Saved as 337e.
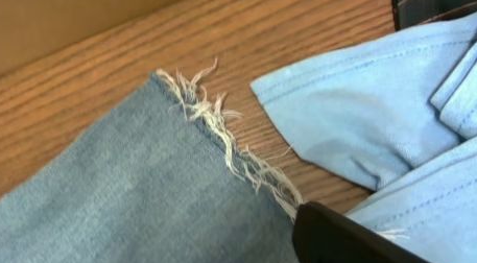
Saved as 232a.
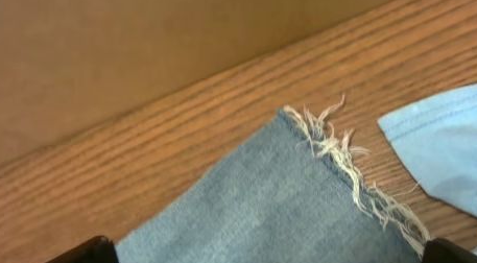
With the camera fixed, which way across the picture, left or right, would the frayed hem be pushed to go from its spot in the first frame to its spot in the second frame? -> right
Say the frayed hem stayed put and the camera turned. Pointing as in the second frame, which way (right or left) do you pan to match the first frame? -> right
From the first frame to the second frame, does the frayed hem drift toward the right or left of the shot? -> right
